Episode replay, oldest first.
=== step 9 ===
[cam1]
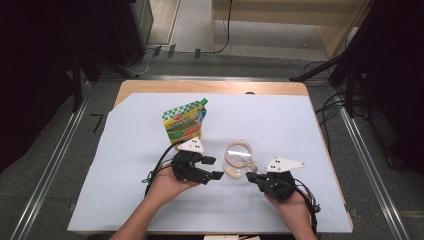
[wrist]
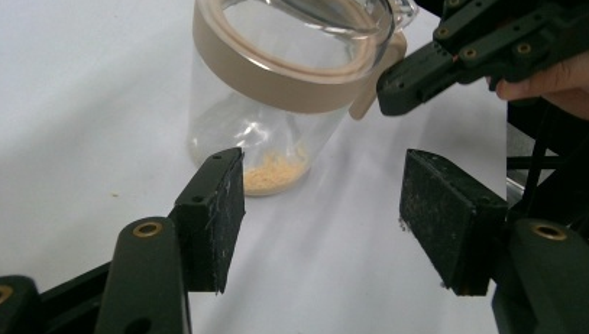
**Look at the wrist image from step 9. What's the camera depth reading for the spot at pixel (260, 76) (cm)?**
12.7

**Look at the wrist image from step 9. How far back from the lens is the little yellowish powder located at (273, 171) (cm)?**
17.2

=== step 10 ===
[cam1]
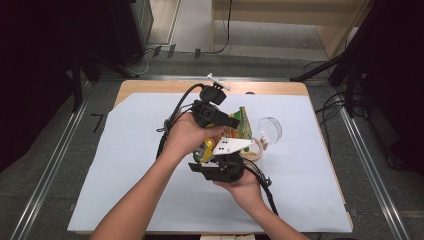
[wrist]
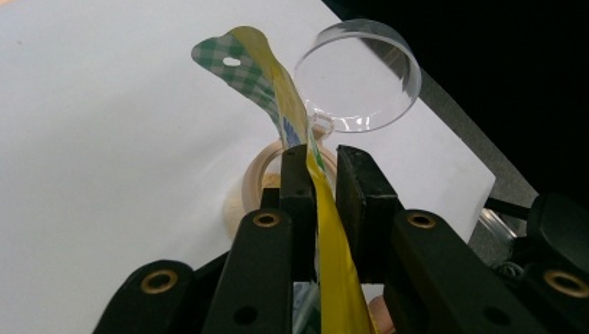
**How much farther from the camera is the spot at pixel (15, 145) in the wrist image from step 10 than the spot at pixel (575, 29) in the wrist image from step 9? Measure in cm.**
9.4

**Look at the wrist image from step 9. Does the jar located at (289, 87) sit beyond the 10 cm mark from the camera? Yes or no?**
yes

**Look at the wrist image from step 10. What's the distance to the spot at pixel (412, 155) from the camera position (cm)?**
39.6

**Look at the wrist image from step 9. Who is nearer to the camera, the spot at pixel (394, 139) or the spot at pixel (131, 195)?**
spot at pixel (131, 195)

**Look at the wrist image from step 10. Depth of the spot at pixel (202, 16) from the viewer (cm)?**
34.2

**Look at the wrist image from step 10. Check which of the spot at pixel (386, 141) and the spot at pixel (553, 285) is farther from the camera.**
spot at pixel (386, 141)

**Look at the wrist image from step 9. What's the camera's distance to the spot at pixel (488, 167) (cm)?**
26.6

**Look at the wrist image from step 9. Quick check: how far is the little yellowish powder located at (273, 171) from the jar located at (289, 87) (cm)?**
5.6

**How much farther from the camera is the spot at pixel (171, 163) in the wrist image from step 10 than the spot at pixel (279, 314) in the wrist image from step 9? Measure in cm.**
12.5

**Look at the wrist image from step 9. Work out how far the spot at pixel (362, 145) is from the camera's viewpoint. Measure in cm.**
23.2

